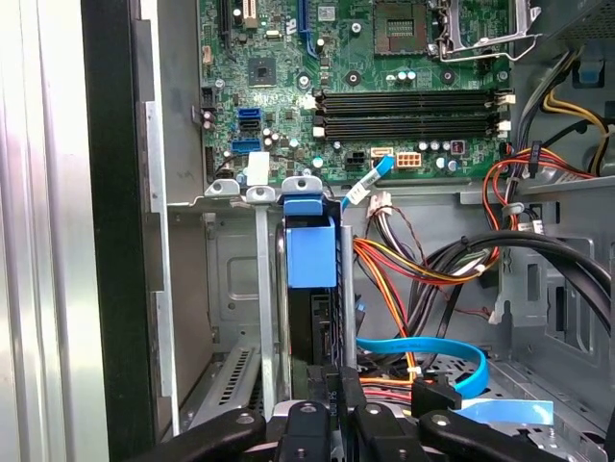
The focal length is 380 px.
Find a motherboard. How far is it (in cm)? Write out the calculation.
Position in the image: (328, 86)
Endpoints: (201, 91), (509, 91)
Span in pixels = 509 - 201 = 308 px
Real span ~ 24.1 cm
Distance = focal length * real span / span in pixels = 380 * 24.1 / 308 = 29.7 cm
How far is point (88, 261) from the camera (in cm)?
32.7
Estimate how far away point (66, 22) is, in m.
0.315
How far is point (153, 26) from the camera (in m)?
0.152
